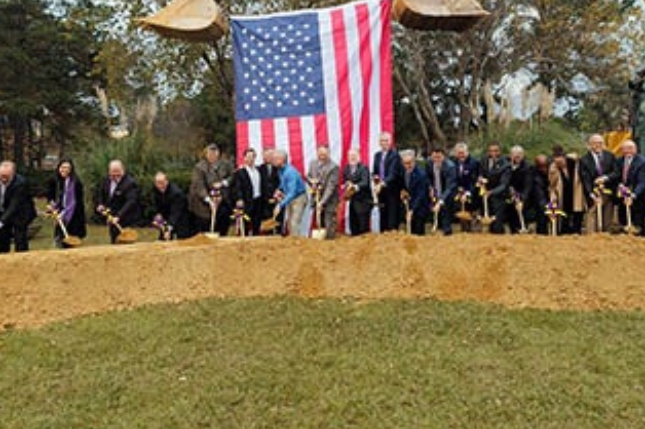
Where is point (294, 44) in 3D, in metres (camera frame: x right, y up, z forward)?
(-0.50, 3.12, 10.86)

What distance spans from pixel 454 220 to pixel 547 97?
12.1 metres

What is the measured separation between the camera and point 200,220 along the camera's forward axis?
1044cm

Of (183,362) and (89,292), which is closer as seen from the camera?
(183,362)

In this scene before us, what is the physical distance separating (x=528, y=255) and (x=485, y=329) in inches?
55.9

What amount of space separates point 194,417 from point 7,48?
2244 cm

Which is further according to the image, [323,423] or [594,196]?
[594,196]

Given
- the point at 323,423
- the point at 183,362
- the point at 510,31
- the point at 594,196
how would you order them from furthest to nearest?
the point at 510,31 > the point at 594,196 > the point at 183,362 > the point at 323,423

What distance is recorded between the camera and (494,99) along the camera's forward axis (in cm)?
2127

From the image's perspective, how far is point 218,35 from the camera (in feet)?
29.7

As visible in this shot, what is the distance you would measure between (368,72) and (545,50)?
1037 centimetres

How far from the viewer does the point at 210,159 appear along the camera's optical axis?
9.86 meters

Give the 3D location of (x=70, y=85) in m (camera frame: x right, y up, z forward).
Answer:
(-9.69, 5.08, 23.76)

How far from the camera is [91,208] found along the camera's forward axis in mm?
15330

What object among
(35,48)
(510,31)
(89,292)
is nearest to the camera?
(89,292)

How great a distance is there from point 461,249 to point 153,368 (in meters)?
3.34

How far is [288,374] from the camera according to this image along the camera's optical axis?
4.31 m

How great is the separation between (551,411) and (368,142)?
25.1 feet

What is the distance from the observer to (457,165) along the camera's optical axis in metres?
9.28

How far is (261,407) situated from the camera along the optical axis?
3.83m

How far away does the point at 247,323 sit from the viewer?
18.3 ft

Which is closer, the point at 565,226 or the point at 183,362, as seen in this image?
the point at 183,362

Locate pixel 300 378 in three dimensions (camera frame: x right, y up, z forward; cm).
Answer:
(-13, -107, 423)
